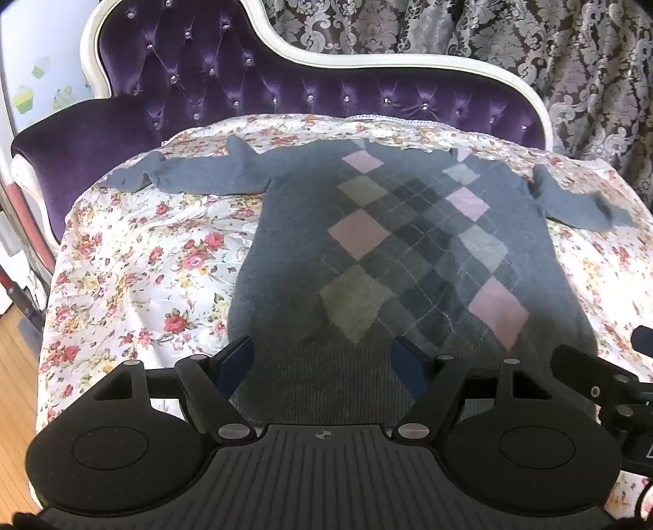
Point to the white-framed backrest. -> (244, 82)
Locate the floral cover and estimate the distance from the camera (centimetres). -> (143, 265), 30.3 centimetres
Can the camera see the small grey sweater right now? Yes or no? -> Yes.
